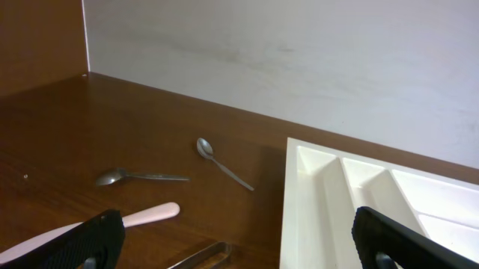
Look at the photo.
### To get my fingers lined up with the steel spoon at (205,149), which way and how far do I move sideways?
Left by 2.5 inches

### How far must the end effector move forward until its tips are level with the steel spoon at (205,149)?
12.3 inches

